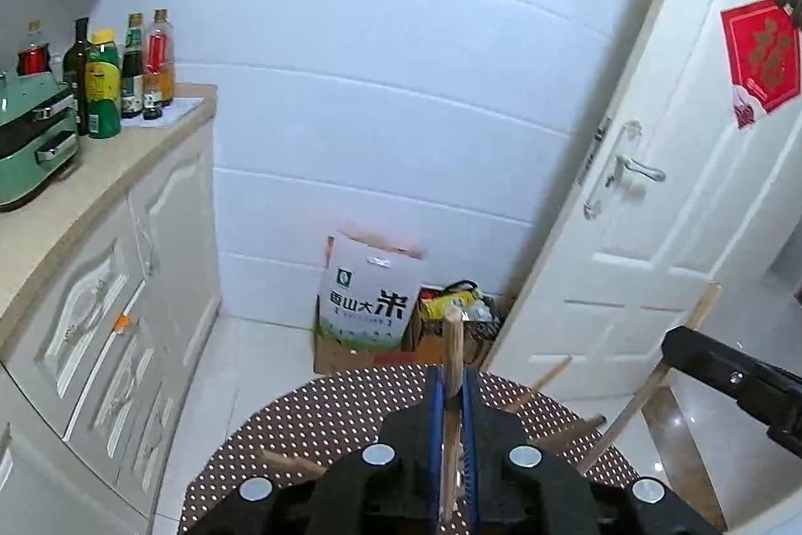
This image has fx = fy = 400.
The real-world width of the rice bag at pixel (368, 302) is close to 26.4 cm.
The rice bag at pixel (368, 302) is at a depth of 104.5 cm.
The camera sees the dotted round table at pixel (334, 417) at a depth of 40.8 cm.
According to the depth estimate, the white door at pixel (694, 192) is 87.4 cm from the camera.
